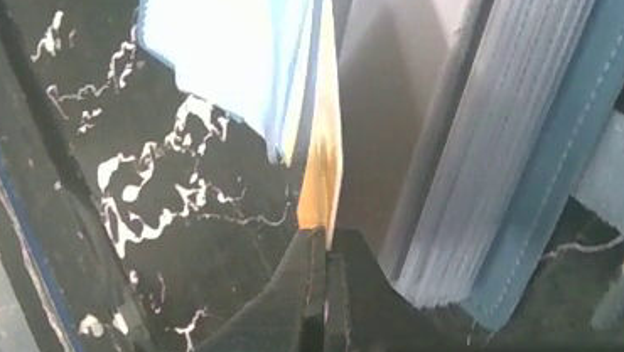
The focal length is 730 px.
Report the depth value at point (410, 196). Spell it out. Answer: one hundred fifty-eight millimetres
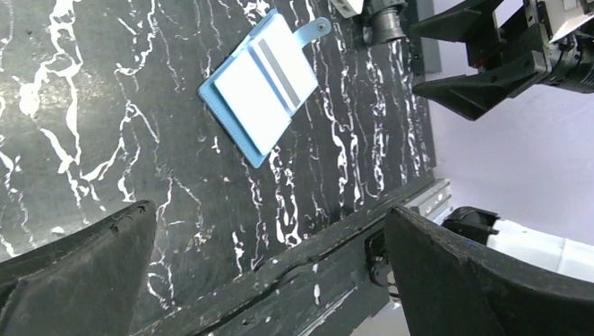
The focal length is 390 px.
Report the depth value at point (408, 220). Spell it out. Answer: one hundred twenty-seven millimetres
